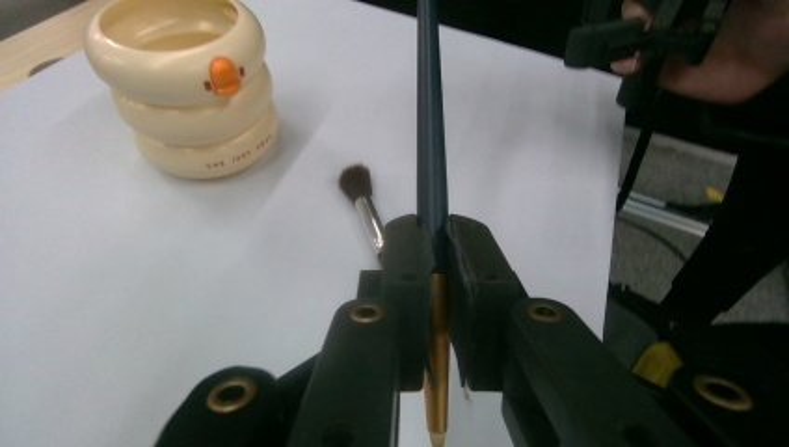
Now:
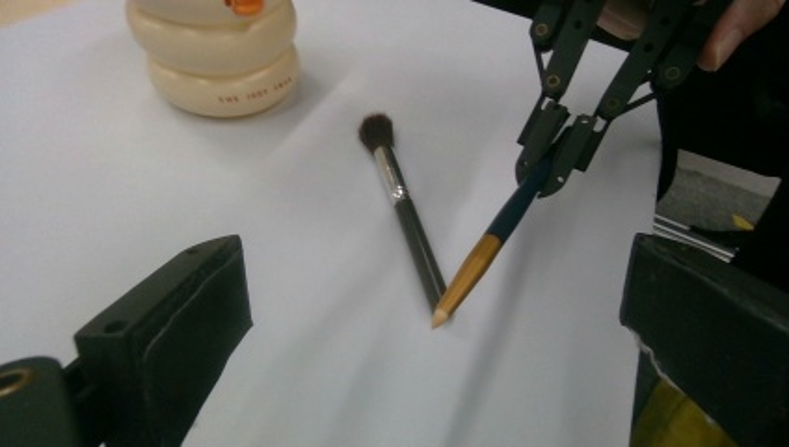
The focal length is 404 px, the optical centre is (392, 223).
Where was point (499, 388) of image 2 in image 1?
[478, 420]
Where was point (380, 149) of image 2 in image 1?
[360, 200]
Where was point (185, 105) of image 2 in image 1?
[174, 171]
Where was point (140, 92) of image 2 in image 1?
[129, 157]
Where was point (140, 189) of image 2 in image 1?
[142, 260]
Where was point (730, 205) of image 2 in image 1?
[703, 179]
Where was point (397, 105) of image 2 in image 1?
[373, 149]
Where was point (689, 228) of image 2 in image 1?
[665, 204]
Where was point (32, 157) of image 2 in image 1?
[37, 237]
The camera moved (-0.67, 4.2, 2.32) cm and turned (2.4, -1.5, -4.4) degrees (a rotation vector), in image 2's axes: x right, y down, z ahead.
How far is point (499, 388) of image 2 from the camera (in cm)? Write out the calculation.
Same point in image 1: (478, 420)
Lens distortion: small
Corrected for the turn = (478, 420) rotated by (-2.4, 1.5, 4.4) degrees = (475, 449)
Parallax in y = 449 - 388 = 61 px
Pixels from centre = 449 - 223 = 226 px
Depth = (focal length * move down - pixels from centre * move ahead) / parallax = (404 * 4.2 - 226 * 2.32) / 61 = (1696.8 - 524.32) / 61 = 1172.48 / 61 = 19.2 cm
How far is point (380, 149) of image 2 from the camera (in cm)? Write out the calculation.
Same point in image 1: (360, 200)
Lens distortion: small
Corrected for the turn = (360, 200) rotated by (-2.4, 1.5, 4.4) degrees = (372, 215)
Parallax in y = 215 - 149 = 66 px
Pixels from centre = 215 - 223 = -8 px
Depth = (focal length * move down - pixels from centre * move ahead) / parallax = (404 * 4.2 - (-8) * 2.32) / 66 = (1696.8 - (-18.56)) / 66 = 1715.36 / 66 = 26.0 cm
